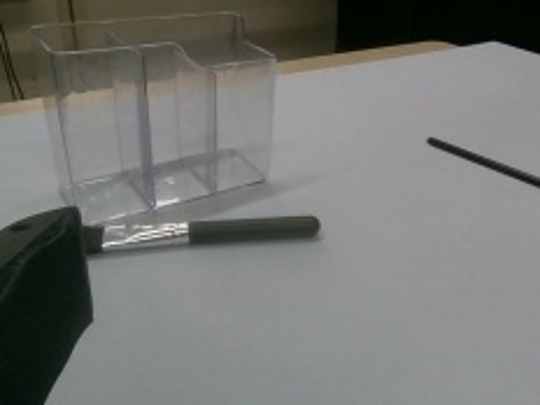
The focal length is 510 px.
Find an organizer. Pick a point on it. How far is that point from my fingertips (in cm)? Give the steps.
Where the fingertips would meet: pixel (322, 224), depth ≈ 11.4 cm
Organizer: pixel (157, 82), depth ≈ 26.7 cm
Forward = object depth - fingertip depth = 26.7 - 11.4 = 15.3 cm
Right of the fingertips ≈ -7.4 cm
Down from the fingertips ≈ -6.5 cm
Distance = √(forward² + right² + down²) = √(15.3² + (-7.4)² + (-6.5)²) = 18.2 cm
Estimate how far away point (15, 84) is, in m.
1.376
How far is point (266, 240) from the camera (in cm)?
28.8
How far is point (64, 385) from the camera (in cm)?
19.8
